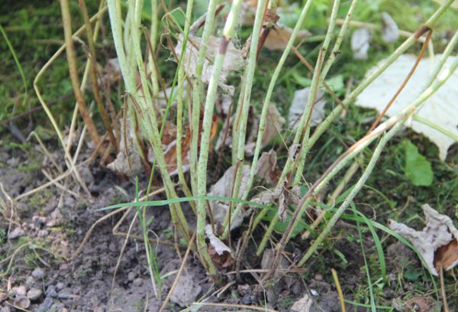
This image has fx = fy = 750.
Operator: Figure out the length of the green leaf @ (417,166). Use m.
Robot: 0.054 m.
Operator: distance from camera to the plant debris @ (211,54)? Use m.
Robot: 0.695 m.
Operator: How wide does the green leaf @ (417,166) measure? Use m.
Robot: 0.028 m.
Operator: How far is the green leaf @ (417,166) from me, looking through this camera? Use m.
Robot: 0.799 m.
